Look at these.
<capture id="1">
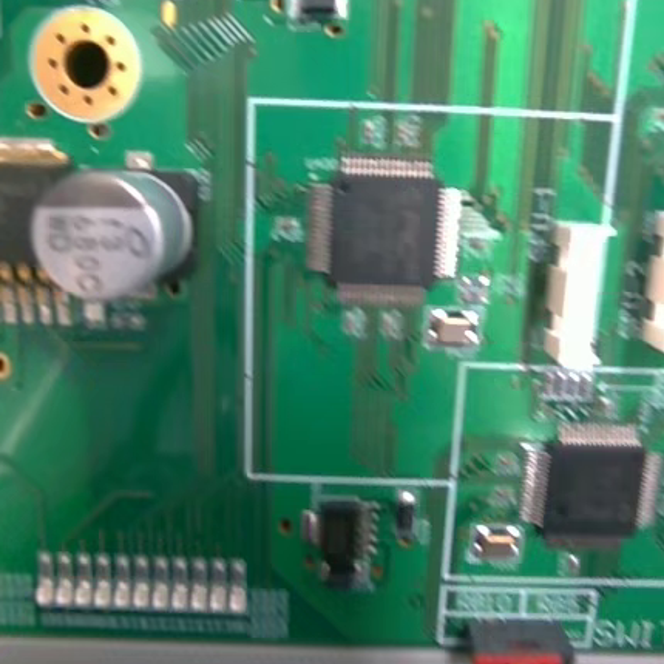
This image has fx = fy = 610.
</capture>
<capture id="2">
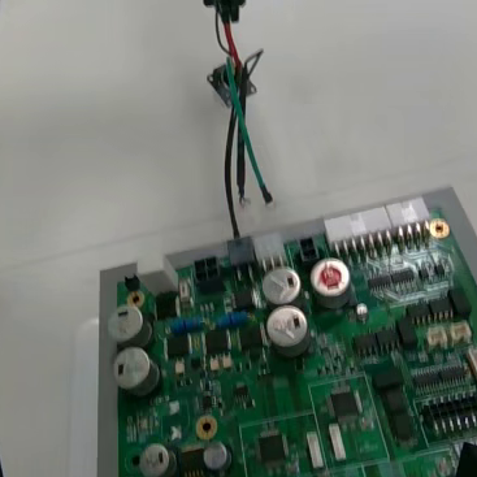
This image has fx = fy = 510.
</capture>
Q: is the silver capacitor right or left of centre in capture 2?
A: right
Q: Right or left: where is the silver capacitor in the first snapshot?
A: left
